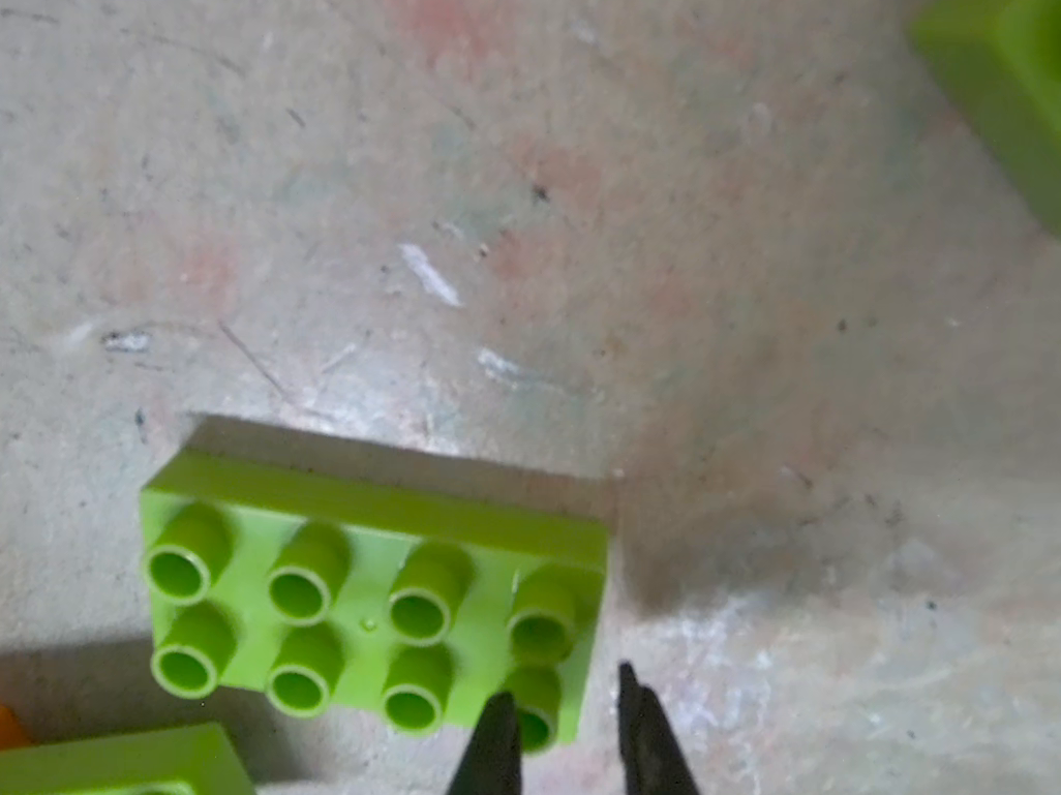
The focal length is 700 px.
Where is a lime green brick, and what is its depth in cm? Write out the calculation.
Location: (333, 591)
Opposite edges: (344, 705), (382, 486)
Apparent size = √((382 − 344)² + (705 − 486)²) = 222 px
True size ≈ 3.1 cm
Distance from the camera = focal length × true size ÷ apparent size = 700 × 3.1 ÷ 222 = 9.8 cm
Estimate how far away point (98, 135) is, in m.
0.086
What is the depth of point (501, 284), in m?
0.089
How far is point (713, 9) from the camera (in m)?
0.077
